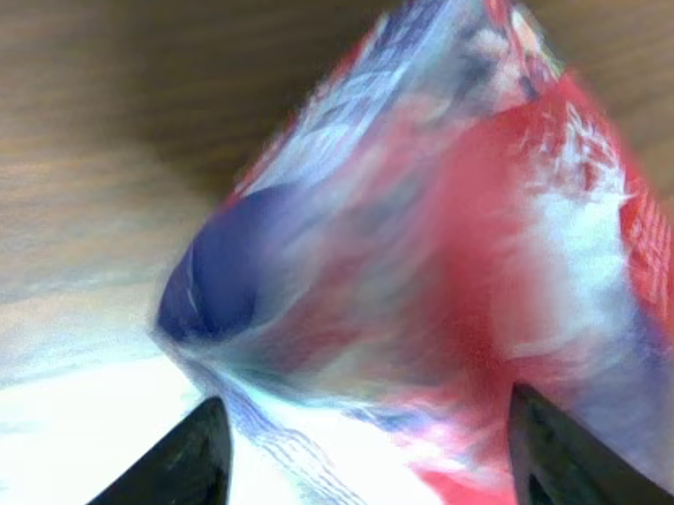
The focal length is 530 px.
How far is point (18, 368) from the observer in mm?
167

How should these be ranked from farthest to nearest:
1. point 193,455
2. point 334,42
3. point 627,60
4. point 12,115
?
point 627,60
point 334,42
point 12,115
point 193,455

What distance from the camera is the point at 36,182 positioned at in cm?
16.1

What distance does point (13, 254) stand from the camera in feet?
0.53

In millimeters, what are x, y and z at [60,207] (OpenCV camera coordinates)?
(-85, -14, 164)

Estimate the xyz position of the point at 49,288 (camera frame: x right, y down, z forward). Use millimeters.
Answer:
(-89, 11, 166)

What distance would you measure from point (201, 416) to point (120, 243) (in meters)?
0.10

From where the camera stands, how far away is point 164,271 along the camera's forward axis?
0.18 m

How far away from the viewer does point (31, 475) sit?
0.17m

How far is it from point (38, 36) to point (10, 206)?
0.05 meters

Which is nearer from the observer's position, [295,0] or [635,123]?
[295,0]

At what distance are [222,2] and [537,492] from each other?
0.16 meters

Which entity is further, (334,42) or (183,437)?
(334,42)

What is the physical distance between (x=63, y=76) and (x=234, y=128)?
5.2 centimetres

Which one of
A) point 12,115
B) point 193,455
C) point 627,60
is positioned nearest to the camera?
point 193,455

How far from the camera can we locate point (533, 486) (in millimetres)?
83

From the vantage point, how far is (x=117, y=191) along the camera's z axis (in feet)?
0.55

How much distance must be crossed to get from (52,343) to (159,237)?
47 mm

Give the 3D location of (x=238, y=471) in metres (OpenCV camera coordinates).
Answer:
(-0.035, 0.079, 0.192)

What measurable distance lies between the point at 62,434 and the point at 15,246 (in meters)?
0.06

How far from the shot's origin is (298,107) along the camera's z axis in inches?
7.10

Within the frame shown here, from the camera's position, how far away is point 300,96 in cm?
18.0
